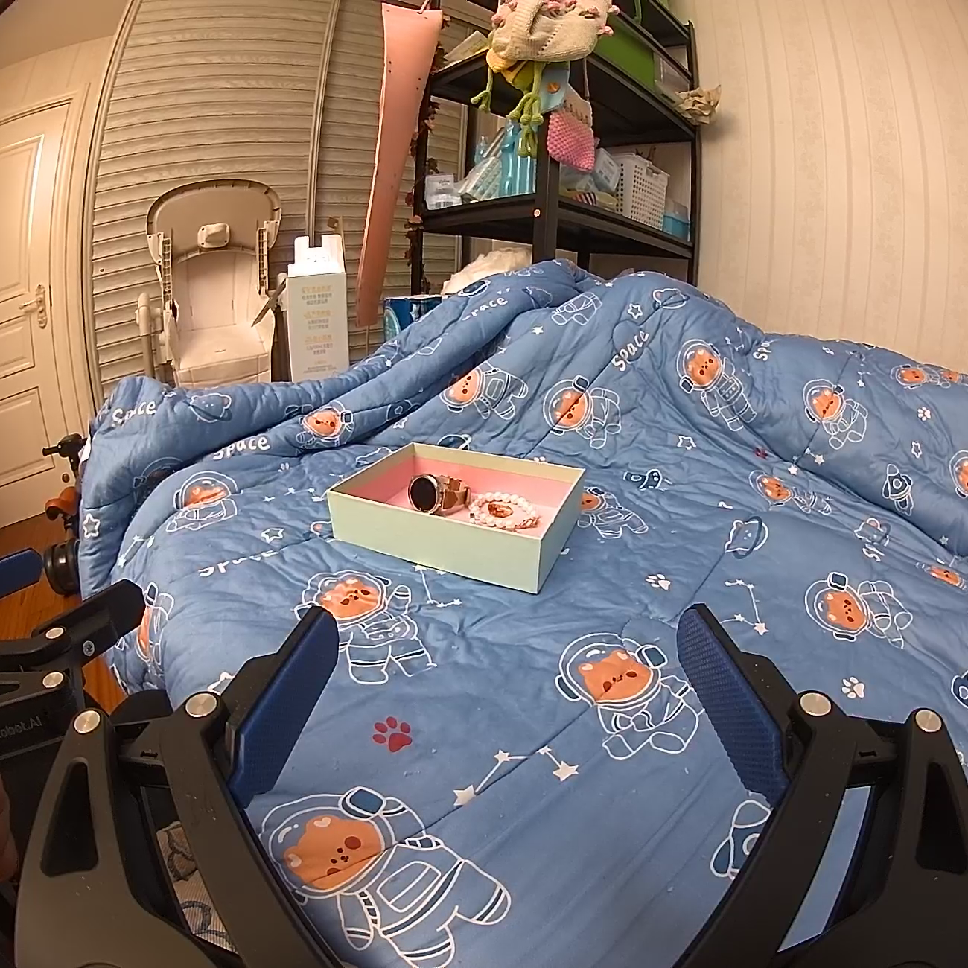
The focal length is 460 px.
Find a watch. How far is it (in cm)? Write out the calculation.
Location: (430, 492)
Opposite edges: (408, 494), (467, 494)
Apparent size = 467 - 408 = 59 px
Real size: about 6.0 cm
Depth = focal length * real size / apparent size = 460 * 6.0 / 59 = 46.8 cm
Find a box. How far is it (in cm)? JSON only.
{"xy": [318, 307], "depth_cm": 74.8}
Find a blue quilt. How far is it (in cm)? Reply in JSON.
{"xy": [888, 526], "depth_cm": 42.6}
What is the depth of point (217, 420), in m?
0.48
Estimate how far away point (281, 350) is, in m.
1.37
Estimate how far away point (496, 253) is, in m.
0.96
